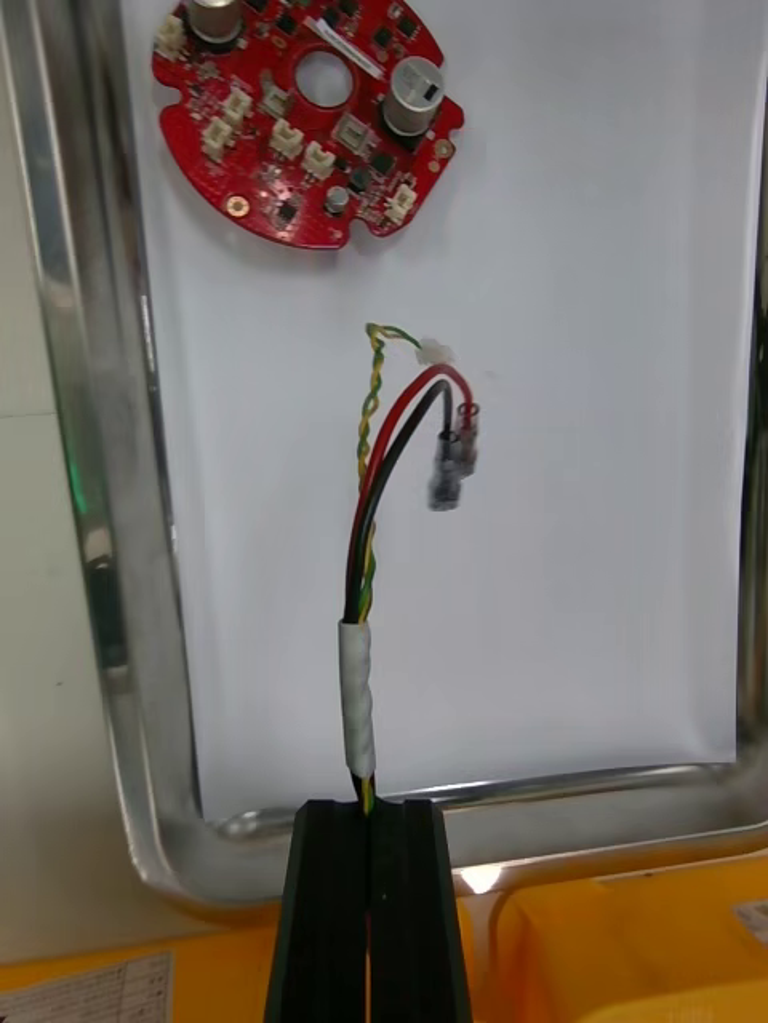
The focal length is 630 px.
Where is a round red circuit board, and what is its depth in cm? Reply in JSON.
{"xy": [304, 130], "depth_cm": 19.0}
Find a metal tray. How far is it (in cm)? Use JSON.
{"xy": [79, 480], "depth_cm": 18.6}
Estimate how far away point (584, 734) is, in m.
0.249
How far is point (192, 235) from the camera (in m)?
0.202
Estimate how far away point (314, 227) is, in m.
0.192
